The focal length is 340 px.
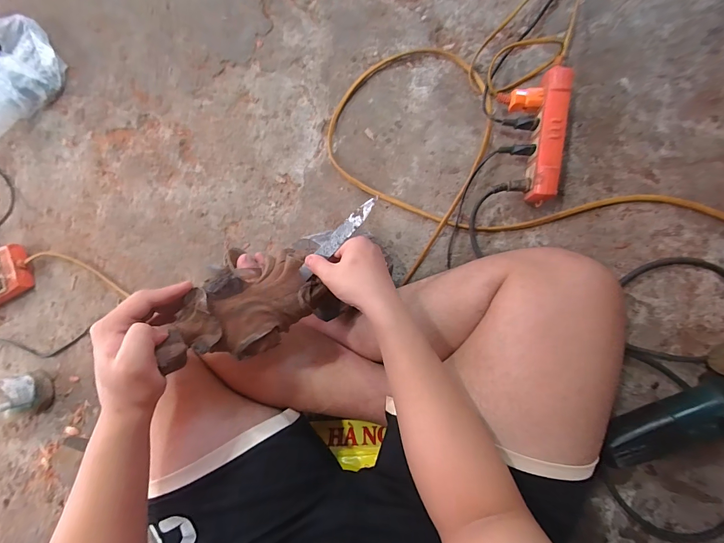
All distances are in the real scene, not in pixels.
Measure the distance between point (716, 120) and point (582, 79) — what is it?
0.603 ft

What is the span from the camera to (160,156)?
706 mm

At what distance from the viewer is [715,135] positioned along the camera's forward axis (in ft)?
1.559

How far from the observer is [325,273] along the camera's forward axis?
0.384m

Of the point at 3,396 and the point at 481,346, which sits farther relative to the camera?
the point at 3,396

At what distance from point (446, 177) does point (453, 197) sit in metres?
0.037

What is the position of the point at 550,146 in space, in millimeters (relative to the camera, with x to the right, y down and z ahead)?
(271, -179, 492)

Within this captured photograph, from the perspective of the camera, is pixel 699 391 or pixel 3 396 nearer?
pixel 699 391

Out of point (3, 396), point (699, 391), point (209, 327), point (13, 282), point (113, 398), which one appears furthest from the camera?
point (13, 282)

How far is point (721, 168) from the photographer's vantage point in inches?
18.38

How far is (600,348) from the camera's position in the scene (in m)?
0.350

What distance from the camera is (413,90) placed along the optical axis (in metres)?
0.589

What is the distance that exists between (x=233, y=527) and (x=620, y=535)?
0.551 m

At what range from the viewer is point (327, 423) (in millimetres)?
584

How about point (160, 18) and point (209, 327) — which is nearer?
point (209, 327)

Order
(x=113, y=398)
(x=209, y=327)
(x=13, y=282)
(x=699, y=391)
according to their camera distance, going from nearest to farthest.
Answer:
(x=113, y=398)
(x=209, y=327)
(x=699, y=391)
(x=13, y=282)

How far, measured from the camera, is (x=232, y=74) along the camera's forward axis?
670mm

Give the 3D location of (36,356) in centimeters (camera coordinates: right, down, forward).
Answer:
(-72.3, 18.8, 76.0)

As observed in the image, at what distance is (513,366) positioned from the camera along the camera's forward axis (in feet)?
1.183

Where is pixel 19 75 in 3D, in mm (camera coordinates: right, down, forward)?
(-717, -411, 716)

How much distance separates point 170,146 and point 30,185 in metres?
0.364

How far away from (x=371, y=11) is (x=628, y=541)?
941mm

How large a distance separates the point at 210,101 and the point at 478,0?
0.522m
